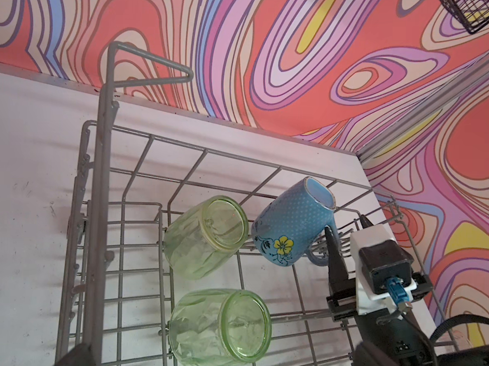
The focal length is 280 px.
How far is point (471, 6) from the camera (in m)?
0.540
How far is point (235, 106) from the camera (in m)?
0.624
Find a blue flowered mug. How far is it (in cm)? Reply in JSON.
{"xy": [293, 226], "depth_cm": 35.1}
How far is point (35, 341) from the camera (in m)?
0.291
